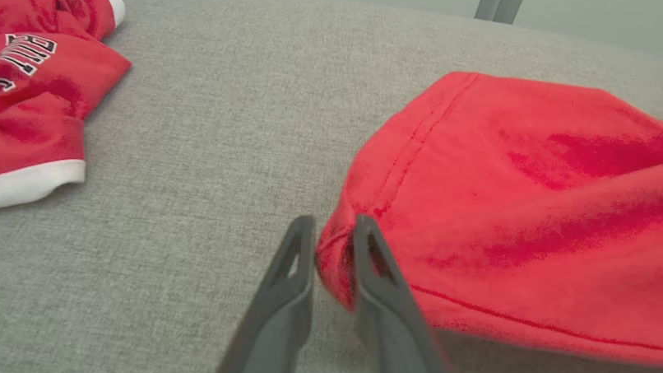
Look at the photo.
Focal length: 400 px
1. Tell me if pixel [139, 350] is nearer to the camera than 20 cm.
Yes
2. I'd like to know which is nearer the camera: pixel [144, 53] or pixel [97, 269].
Pixel [97, 269]
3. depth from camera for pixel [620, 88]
About 28 cm
